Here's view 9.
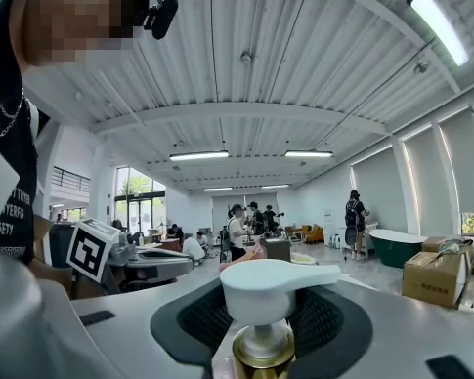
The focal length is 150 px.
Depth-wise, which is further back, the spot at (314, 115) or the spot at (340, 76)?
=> the spot at (314, 115)
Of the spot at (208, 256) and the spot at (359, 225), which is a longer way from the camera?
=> the spot at (208, 256)
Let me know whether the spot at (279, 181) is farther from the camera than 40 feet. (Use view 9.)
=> no
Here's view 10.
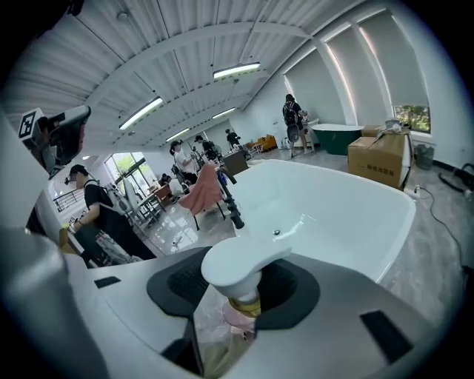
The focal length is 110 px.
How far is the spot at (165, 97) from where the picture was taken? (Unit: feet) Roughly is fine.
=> 7 feet
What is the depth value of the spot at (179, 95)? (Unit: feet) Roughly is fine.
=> 8 feet
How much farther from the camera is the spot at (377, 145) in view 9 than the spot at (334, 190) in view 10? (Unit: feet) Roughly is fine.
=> 7 feet
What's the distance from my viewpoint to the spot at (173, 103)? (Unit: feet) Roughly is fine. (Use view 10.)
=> 8 feet
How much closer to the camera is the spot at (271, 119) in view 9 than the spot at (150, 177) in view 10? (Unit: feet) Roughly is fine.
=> 8 feet
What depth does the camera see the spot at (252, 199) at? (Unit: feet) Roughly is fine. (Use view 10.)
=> 5 feet
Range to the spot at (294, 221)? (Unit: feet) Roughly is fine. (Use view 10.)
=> 3 feet
